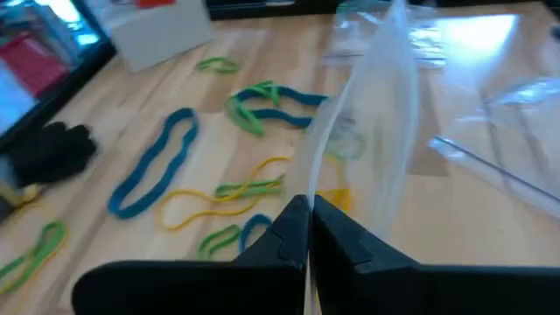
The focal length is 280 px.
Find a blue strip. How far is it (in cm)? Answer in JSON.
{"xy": [184, 114], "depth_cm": 37.8}
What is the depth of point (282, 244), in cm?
6.6
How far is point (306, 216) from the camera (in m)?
0.083
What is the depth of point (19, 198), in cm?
30.9
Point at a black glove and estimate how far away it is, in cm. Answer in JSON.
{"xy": [49, 157], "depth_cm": 32.4}
